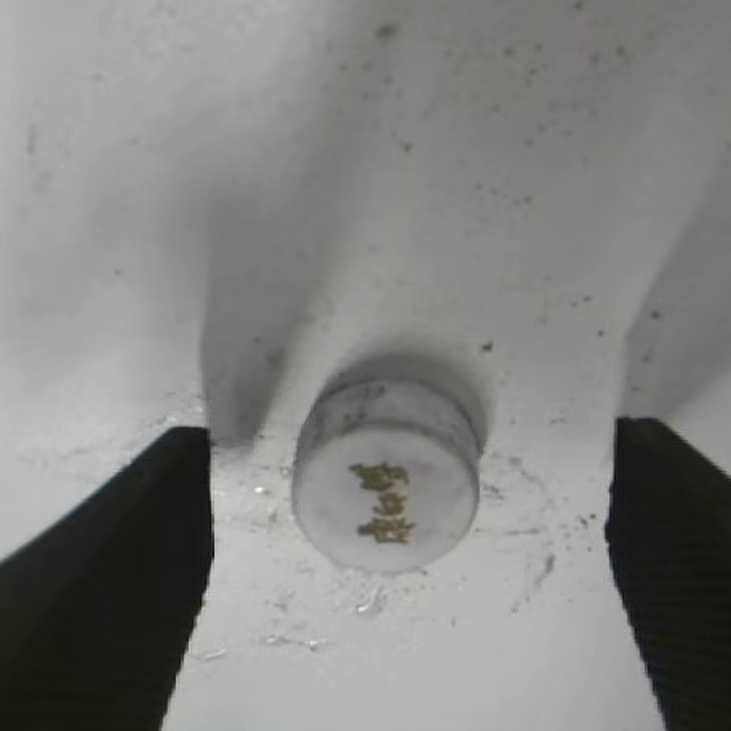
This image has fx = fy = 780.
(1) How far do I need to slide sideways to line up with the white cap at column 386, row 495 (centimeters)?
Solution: From here, 0.4 cm left.
